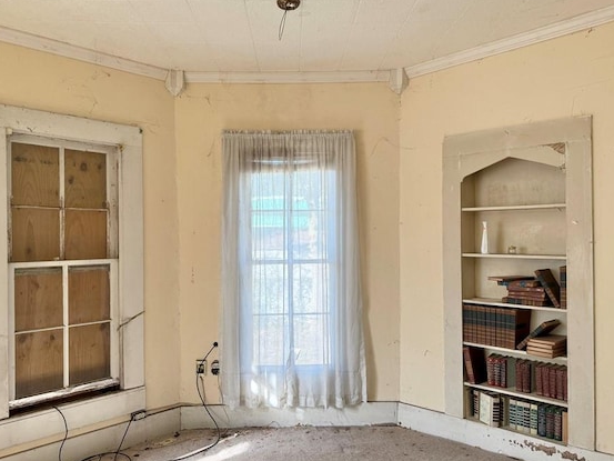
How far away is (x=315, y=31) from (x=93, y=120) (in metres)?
1.63

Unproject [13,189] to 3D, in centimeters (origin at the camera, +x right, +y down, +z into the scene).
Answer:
(-185, -26, 293)

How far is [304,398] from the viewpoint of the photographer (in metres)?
3.55

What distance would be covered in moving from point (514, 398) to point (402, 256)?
126 cm

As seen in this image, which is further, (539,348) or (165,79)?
(165,79)

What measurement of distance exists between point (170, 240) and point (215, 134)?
2.94 ft

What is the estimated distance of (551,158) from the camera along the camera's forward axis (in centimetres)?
293

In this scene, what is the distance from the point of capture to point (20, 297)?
2942mm

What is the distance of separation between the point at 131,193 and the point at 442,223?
7.52 ft

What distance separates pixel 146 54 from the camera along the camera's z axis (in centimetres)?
330

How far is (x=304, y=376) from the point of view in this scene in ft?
11.6

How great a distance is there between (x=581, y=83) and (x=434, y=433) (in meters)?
2.58

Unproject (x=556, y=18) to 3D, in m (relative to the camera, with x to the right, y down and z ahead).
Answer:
(1.50, -1.27, 2.81)

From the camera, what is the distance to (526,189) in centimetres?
326

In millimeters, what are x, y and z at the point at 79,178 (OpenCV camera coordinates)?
(-1584, -363, 3238)

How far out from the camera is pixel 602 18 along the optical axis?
272 cm

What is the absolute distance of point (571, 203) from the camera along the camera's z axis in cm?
284

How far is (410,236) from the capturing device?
3.62 meters

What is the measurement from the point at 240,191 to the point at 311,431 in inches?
75.0

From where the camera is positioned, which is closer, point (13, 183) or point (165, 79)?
point (13, 183)

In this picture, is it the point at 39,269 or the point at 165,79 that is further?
the point at 165,79
